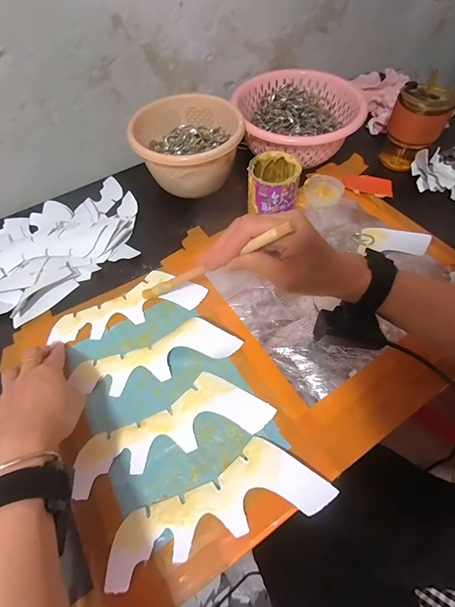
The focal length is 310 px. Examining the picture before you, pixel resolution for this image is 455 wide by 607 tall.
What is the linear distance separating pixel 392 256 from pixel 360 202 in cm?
11.5

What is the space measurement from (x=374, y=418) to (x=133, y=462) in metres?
0.27

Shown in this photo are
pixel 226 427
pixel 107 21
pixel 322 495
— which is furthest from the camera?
pixel 107 21

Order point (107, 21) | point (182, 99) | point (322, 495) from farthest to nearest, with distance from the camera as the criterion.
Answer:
point (182, 99), point (107, 21), point (322, 495)

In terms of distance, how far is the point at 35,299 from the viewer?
0.44 metres

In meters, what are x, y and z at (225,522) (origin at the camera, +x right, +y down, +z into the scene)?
(-0.002, 0.205, 0.293)

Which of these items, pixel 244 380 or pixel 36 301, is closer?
pixel 244 380

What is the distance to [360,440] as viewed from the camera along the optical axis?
0.34 meters

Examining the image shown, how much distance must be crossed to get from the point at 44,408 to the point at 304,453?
0.837 ft

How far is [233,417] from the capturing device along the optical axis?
347mm

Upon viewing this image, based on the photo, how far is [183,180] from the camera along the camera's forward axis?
1.564 ft

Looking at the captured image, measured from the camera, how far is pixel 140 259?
473mm

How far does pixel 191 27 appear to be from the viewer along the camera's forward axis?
48.2 centimetres

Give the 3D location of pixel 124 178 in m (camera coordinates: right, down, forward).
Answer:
(-0.186, -0.225, 0.560)

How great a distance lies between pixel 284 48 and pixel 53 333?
0.63 meters

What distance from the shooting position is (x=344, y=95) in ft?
1.85

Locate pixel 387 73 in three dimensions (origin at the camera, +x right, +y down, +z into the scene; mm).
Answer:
(317, -455, 617)

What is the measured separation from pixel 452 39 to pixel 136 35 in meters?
0.71

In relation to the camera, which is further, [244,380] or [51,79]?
[51,79]

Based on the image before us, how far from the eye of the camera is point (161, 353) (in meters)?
0.38

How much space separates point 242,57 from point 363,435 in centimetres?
62.3

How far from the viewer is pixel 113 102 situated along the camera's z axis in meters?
0.49

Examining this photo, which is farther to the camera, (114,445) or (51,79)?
(51,79)
